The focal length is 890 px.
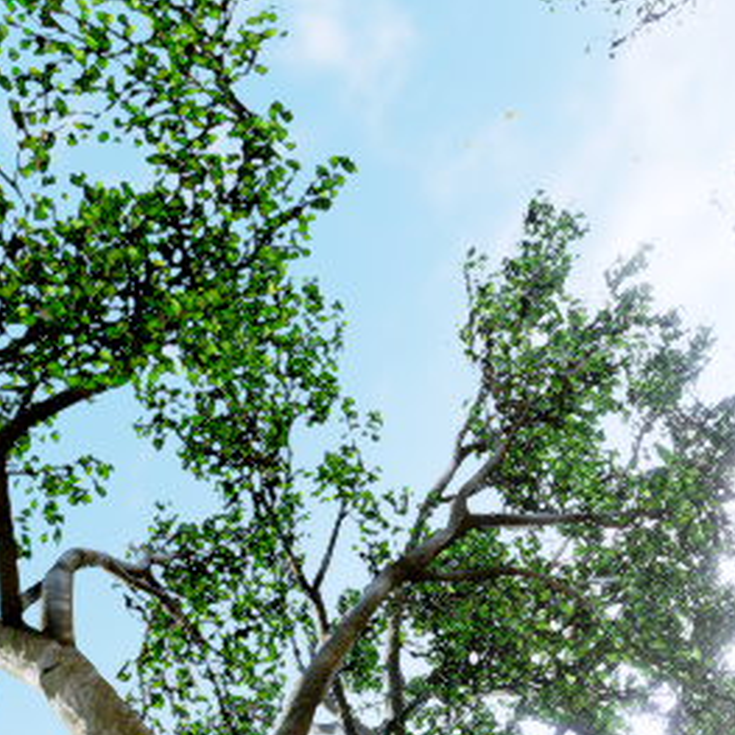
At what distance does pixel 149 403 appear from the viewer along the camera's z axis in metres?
13.2

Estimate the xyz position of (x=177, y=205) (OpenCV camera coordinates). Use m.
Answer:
(-1.65, -1.48, 7.77)

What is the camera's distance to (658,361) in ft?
83.2

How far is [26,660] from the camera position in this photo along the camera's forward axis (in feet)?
23.8

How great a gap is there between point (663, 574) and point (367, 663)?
6.77 metres

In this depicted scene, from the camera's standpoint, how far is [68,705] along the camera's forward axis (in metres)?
6.84

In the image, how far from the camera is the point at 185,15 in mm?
7717

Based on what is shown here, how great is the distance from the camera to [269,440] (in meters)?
14.6

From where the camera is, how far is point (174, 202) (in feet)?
25.4

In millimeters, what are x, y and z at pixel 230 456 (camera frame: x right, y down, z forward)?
(-2184, 1283, 14917)

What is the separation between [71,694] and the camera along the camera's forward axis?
6.88 metres

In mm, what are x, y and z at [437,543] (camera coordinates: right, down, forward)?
(692, 1600, 8961)

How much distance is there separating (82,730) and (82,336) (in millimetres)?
2900

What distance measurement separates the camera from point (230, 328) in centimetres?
1022

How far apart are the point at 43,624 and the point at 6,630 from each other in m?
0.33
